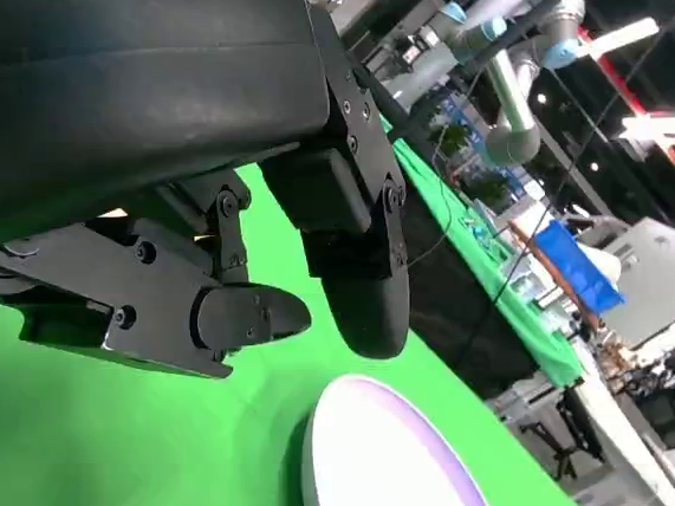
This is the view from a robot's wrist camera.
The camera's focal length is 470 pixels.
Can you tell me whether the point at 71,49 or the point at 638,229 is closer to the camera? Answer: point at 71,49
The point at 581,297 or the plate at pixel 391,468, farther from camera? Answer: point at 581,297
How much extra depth does the point at 636,337 have over the point at 487,399 in centimetres? Leave out the unit. Answer: 21.0
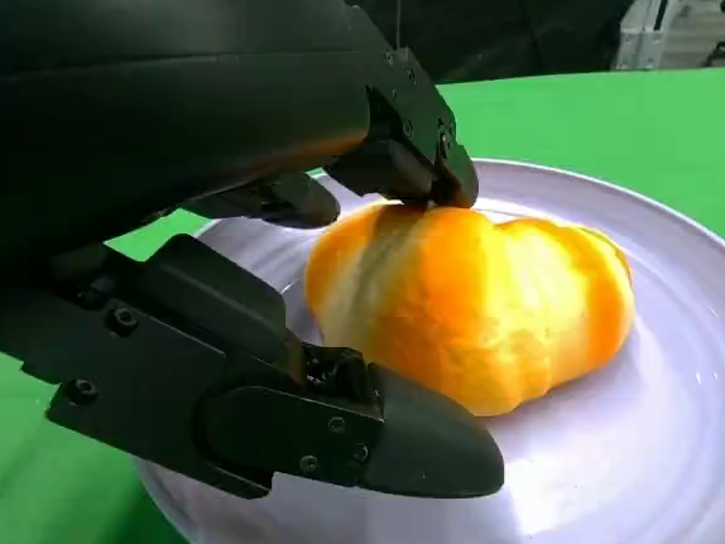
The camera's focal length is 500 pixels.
Can you tell me whether the point at 220,446 or the plate at pixel 676,480 is closer to the camera? Answer: point at 220,446
The point at 85,540 or the point at 706,350, farther from camera? Answer: point at 706,350
How much extra depth does the point at 1,528 have over the point at 35,96 in centimetres? Leave out the unit. Answer: 7.5
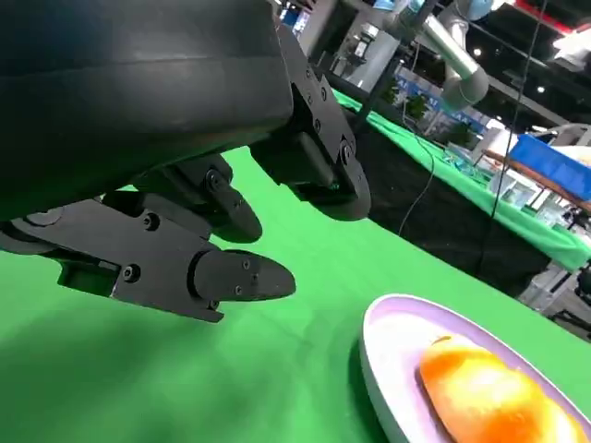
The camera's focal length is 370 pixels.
Can you tell me whether the point at 481,230 or the plate at pixel 388,359 is closer to the camera? Answer: plate at pixel 388,359
The point at 237,341 or the point at 507,211, farther from camera? Answer: point at 507,211
How much extra depth does the point at 443,128 have over the point at 144,344 in centimetres? Leave out the unit. Answer: 468.9
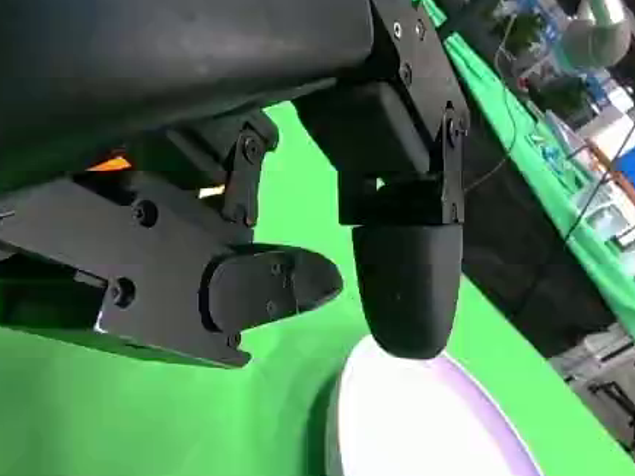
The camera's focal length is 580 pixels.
Can you tell me whether the point at 577,91 or the point at 323,224 is closer to the camera? Answer: point at 323,224
The point at 349,338 or the point at 568,377, farther from camera? Answer: point at 568,377
How much extra depth does the point at 562,38 have over the point at 492,288 in centimetres? Leave out the unit. Answer: 55.8
